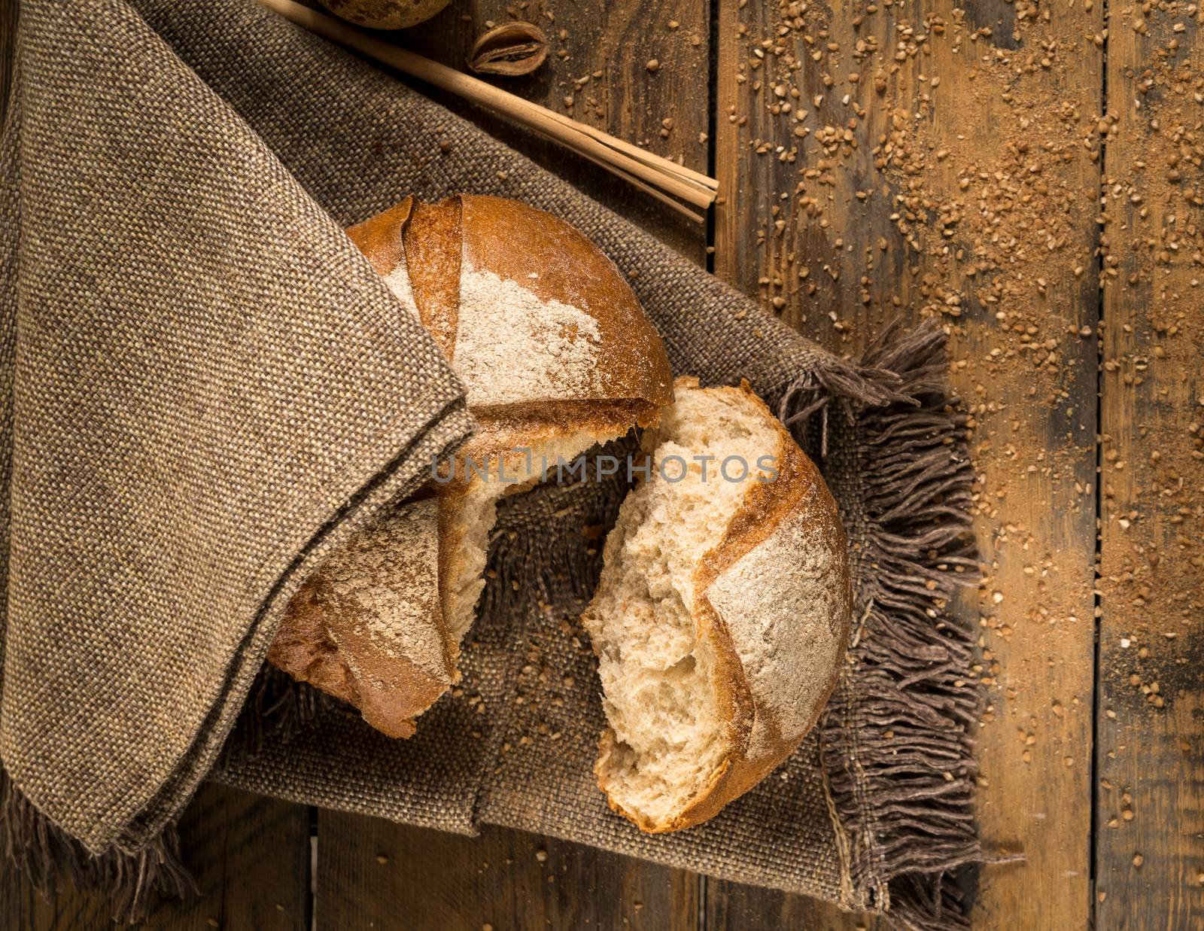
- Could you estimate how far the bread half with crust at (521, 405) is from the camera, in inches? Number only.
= 20.5
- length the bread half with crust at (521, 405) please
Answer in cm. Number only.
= 18.5
